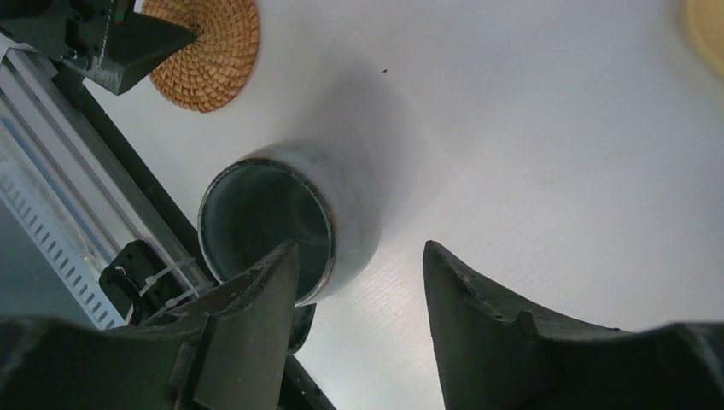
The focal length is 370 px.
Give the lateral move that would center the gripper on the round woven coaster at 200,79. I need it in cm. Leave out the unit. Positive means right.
-12.2

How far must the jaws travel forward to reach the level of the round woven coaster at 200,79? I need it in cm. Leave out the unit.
16.5

